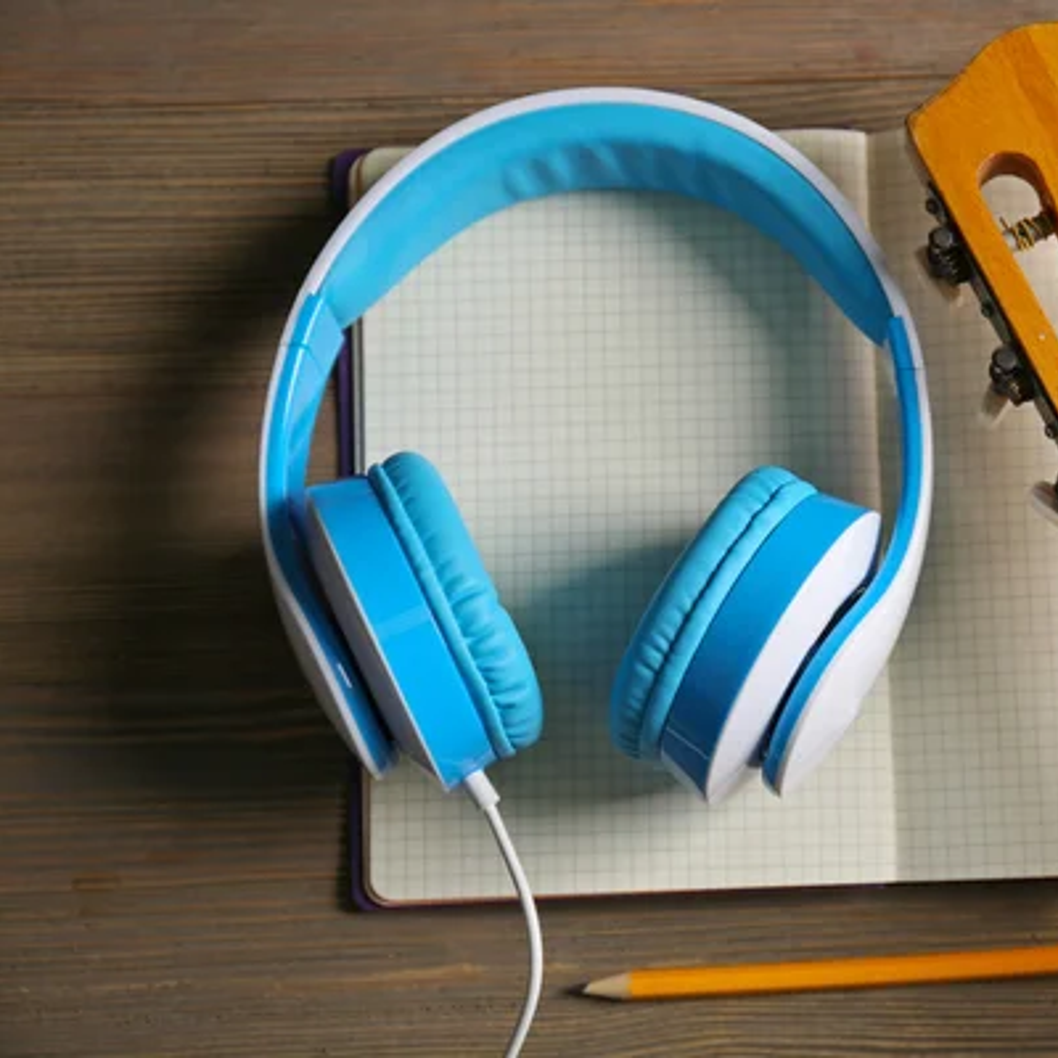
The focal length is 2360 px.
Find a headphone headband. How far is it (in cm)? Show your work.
Position in the image: (593, 165)
Opposite edges: (313, 265), (927, 440)
Span in pixels = sqrt((927 - 313)^2 + (440 - 265)^2) = 638 px
Physical span ≈ 16.4 cm
Distance = focal length * physical span / span in pixels = 2360 * 16.4 / 638 = 60.7 cm
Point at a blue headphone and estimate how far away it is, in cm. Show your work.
Position in the image: (718, 604)
Opposite edges: (538, 96), (628, 752)
Span in pixels = sqrt((628 - 538)^2 + (752 - 96)^2) = 662 px
Physical span ≈ 16.2 cm
Distance = focal length * physical span / span in pixels = 2360 * 16.2 / 662 = 57.8 cm
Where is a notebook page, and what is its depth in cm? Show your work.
Position in the image: (601, 503)
Opposite edges: (617, 197), (622, 890)
Span in pixels = sqrt((622 - 617)^2 + (890 - 197)^2) = 693 px
Physical span ≈ 18.9 cm
Distance = focal length * physical span / span in pixels = 2360 * 18.9 / 693 = 64.4 cm
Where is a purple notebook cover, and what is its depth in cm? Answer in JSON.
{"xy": [345, 458], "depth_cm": 64.7}
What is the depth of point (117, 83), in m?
0.66
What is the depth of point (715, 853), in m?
0.64
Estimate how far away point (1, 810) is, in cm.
64.2
